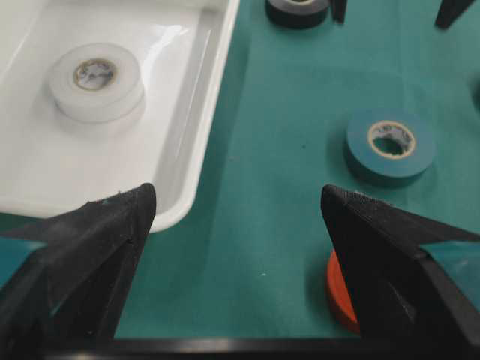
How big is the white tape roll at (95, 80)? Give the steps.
True size ≈ 7.4 cm
Opposite edges: (52, 94), (139, 72)
Size in the image = √((139 - 52)² + (94 - 72)²) = 90 px
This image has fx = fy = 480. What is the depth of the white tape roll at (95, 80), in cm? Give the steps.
Depth = focal length × true size / size in the image = 480 × 7.4 / 90 = 39.5 cm
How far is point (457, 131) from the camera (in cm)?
41.4
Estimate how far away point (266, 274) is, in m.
0.342
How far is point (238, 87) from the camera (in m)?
0.435
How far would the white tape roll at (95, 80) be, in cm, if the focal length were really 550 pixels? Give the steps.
Depth = focal length × true size / size in the image = 550 × 7.4 / 90 = 45.2 cm
